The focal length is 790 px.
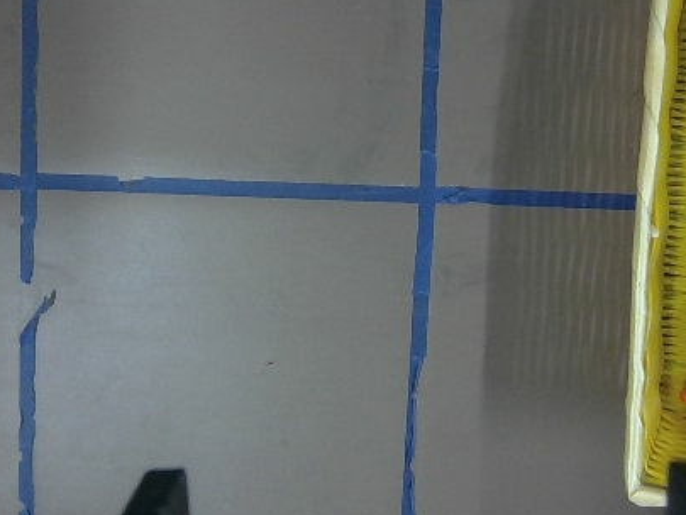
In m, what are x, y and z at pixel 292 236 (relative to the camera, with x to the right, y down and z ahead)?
(-0.031, -0.013, 0.485)

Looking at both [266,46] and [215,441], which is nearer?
[266,46]

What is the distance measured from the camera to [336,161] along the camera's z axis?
0.477 metres

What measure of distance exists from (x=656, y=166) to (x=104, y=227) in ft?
1.058

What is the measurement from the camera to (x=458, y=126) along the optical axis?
471 millimetres

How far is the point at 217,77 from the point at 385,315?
0.586ft

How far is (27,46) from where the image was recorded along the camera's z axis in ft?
1.543

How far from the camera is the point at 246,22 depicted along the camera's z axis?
464 mm

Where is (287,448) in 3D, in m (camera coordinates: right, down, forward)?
(-0.035, 0.120, 0.508)

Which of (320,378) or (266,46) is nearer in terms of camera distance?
(266,46)

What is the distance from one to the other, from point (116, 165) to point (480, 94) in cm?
22.6

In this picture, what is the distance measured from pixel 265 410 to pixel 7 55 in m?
0.269

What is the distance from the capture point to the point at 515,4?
0.458m

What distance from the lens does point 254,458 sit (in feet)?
1.671

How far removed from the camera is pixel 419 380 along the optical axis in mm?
498

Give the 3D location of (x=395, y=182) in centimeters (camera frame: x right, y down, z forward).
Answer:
(3.2, -4.6, 47.8)

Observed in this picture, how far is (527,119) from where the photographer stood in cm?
47.0

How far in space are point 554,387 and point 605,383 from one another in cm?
3.2

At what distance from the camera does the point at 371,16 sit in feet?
1.515

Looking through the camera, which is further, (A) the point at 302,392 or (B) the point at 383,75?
(A) the point at 302,392

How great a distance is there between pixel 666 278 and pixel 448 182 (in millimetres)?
144
